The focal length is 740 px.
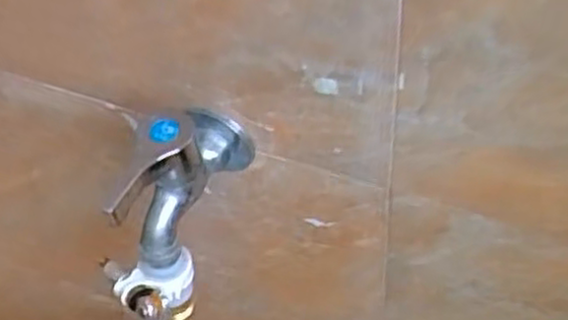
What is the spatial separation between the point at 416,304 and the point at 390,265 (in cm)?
4.1

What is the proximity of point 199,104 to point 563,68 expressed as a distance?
0.197m

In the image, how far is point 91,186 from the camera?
1.753ft

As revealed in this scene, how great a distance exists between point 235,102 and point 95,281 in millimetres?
377

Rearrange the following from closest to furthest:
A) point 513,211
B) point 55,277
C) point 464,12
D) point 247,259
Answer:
point 464,12 < point 513,211 < point 247,259 < point 55,277

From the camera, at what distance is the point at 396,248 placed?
1.399 ft

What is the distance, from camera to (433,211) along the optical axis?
384 millimetres

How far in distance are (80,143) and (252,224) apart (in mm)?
128

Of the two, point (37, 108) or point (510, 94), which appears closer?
point (510, 94)

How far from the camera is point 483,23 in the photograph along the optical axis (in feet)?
0.930

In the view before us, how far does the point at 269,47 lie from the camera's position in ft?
1.129

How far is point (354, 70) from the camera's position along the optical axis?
1.090 ft

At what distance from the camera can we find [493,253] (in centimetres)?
38.8

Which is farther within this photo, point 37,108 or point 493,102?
point 37,108

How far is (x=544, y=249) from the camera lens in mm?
366

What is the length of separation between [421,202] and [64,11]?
0.213m

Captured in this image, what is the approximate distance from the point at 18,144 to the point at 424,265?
303 millimetres

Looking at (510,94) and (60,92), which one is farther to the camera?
(60,92)

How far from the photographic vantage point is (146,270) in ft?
1.315

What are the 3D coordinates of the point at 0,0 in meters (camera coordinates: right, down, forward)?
(-0.154, -0.087, 0.414)

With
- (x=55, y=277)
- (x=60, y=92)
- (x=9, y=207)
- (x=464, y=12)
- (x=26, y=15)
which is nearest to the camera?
(x=464, y=12)

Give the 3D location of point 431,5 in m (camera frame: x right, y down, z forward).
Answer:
(0.058, -0.060, 0.289)

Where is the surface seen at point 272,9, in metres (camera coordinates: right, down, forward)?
(-0.005, -0.065, 0.325)
